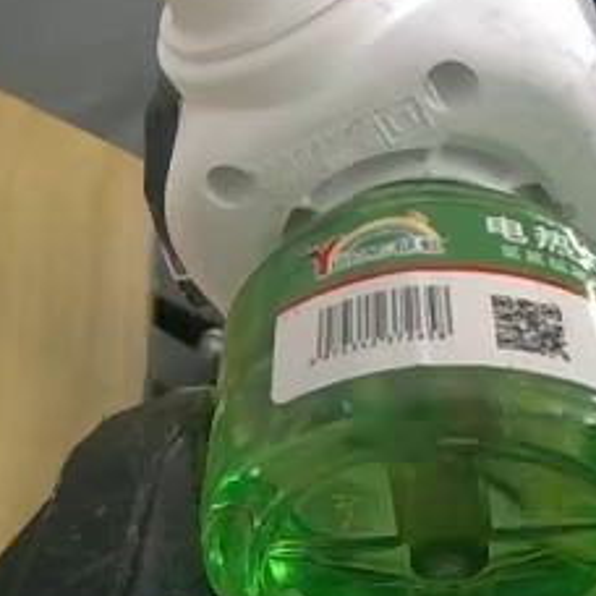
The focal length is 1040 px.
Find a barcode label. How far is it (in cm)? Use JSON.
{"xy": [409, 312], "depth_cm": 7.9}
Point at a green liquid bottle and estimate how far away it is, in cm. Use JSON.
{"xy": [448, 492], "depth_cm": 8.0}
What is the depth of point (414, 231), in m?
0.09
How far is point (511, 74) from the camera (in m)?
0.10
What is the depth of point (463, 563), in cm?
8.6
